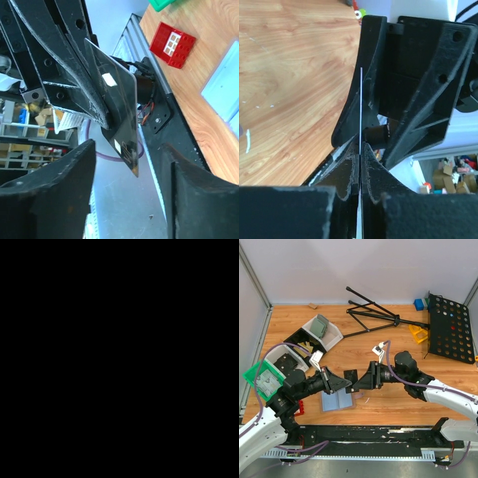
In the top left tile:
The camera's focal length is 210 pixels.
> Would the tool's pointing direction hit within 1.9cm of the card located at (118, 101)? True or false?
False
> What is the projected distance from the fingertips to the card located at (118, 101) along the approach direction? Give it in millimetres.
Approximately 12mm.
